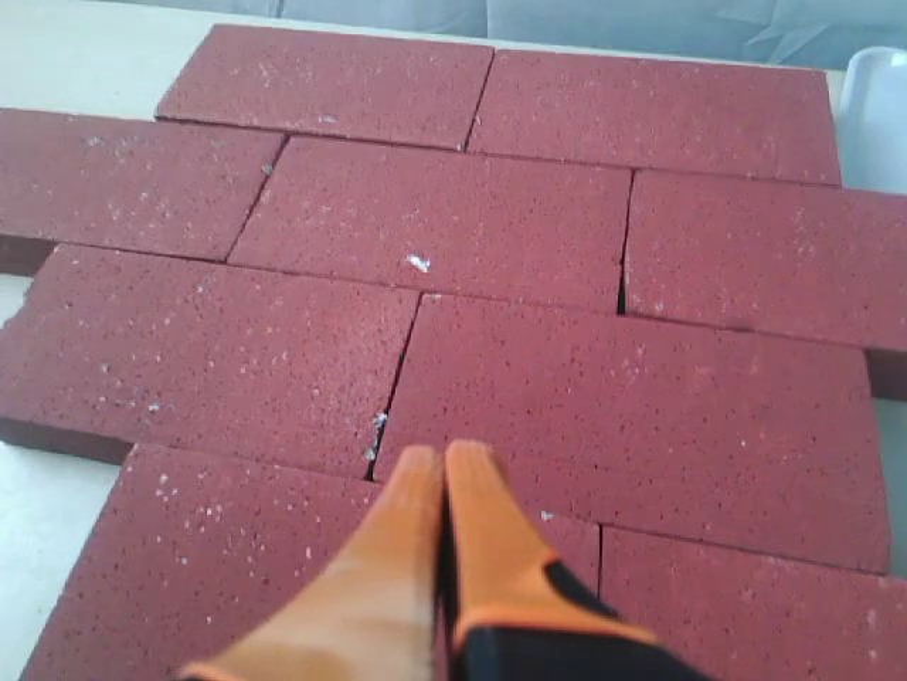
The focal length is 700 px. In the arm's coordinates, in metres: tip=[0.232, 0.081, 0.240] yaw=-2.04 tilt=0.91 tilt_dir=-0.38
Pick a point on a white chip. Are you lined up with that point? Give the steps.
White chip: at (417, 263)
Where the gripper would land if it went straight down: (491, 645)
Error right in the image ≈ -0.041 m
Error up in the image ≈ 0.210 m
Image right, in the arm's axes = (cos(yaw), sin(yaw)) = (cos(-2.04), sin(-2.04)) = (-0.452, -0.892)
Image up, in the arm's axes = (-sin(yaw), cos(yaw)) = (0.892, -0.452)
Move = error right × image right + error up × image up = -0.041 × (-0.452, -0.892) + 0.210 × (0.892, -0.452) = (0.206, -0.058) m
Target = tip + move = (0.232, 0.081) + (0.206, -0.058) = (0.438, 0.023) m
Distance to move = √(0.206² + (-0.058)²) = 0.214 m
Lined up (within 0.02 m)? 0.214 ≥ 0.02, so no
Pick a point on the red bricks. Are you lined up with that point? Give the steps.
Red bricks: at (496, 227)
Where the gripper would land if it went straight down: (491, 645)
Error right in the image ≈ 0.008 m
Error up in the image ≈ 0.236 m
Image right, in the arm's axes = (cos(yaw), sin(yaw)) = (cos(-2.04), sin(-2.04)) = (-0.452, -0.892)
Image up, in the arm's axes = (-sin(yaw), cos(yaw)) = (0.892, -0.452)
Move = error right × image right + error up × image up = 0.008 × (-0.452, -0.892) + 0.236 × (0.892, -0.452) = (0.207, -0.114) m
Target = tip + move = (0.232, 0.081) + (0.207, -0.114) = (0.439, -0.033) m
Distance to move = √(0.207² + (-0.114)²) = 0.236 m
Lined up (within 0.02 m)? 0.236 ≥ 0.02, so no
